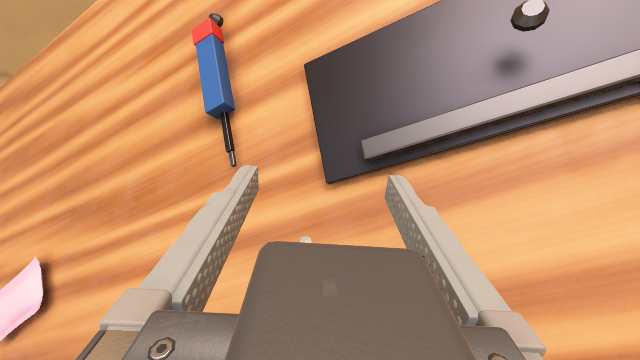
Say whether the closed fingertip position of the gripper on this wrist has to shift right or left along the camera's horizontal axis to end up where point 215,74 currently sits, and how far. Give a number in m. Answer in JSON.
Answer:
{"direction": "left", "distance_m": 0.121}

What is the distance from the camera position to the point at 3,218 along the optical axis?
0.484 metres

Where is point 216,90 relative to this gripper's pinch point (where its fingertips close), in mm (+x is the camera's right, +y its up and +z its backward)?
(-118, 102, -129)

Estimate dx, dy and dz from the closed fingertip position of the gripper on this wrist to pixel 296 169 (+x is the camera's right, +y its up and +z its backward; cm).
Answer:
(-2.5, 1.2, -9.2)

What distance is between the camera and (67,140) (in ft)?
1.465

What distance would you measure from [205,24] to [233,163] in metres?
0.182

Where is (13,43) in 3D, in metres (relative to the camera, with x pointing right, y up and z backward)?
(-1.778, 0.792, -1.538)

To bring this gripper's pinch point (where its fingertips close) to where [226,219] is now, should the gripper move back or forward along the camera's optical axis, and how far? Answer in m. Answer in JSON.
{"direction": "back", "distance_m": 0.058}

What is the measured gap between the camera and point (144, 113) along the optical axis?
376mm

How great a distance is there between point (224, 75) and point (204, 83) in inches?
0.97

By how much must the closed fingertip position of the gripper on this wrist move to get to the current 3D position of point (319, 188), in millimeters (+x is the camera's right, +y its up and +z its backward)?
(-2, -6, -78)

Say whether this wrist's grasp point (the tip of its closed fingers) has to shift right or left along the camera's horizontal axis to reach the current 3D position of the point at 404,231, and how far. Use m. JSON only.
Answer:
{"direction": "right", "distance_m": 0.040}

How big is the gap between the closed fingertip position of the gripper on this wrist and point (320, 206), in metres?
0.078

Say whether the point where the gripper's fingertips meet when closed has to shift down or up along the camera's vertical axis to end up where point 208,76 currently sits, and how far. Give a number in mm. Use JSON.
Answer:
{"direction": "up", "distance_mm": 121}

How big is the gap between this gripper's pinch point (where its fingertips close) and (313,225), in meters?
0.084

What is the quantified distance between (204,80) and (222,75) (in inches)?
0.87

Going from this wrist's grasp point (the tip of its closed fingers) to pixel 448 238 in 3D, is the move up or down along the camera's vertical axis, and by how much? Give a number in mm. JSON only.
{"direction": "down", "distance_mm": 22}

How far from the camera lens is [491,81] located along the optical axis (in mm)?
199

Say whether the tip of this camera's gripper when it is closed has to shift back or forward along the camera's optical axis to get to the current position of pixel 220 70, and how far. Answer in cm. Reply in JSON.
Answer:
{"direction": "forward", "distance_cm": 13.8}

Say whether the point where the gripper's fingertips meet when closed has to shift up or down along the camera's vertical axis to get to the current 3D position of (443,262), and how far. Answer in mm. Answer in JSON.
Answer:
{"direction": "down", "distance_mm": 28}
